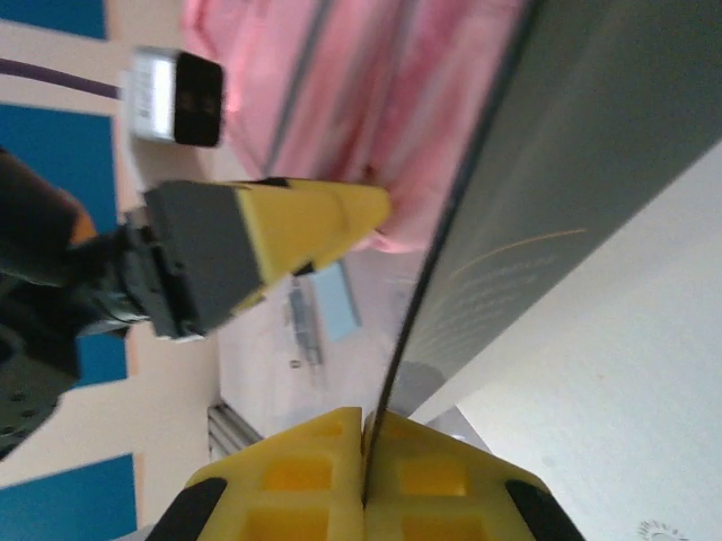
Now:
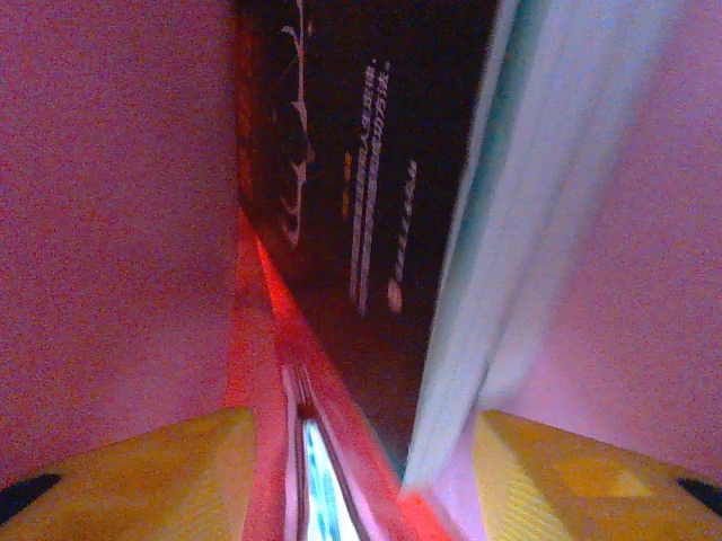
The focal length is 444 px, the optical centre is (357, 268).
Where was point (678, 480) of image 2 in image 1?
on the gripper
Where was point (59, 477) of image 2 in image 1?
on the gripper
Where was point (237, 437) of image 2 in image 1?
on the gripper
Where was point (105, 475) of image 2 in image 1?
on the gripper
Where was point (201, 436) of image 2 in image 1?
on the gripper
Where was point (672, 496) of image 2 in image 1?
on the gripper
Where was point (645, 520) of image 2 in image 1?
on the gripper
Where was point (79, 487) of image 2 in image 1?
on the gripper
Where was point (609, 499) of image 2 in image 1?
on the gripper
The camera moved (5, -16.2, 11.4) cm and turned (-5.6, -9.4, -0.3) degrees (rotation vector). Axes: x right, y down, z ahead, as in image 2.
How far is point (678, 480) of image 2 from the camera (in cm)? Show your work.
Match in image 1: it moves with the camera, so can't triangulate
Depth ≈ 6.3 cm
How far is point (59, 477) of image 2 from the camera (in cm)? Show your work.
Match in image 1: it moves with the camera, so can't triangulate
Depth ≈ 6.3 cm
